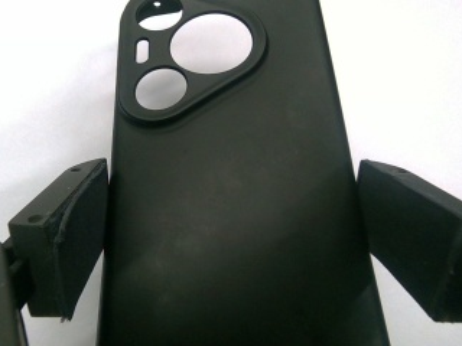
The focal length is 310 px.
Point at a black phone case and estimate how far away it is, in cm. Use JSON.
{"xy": [238, 263], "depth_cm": 7.7}
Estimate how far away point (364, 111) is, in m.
0.167
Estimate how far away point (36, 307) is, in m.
0.066
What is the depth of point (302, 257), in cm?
7.7
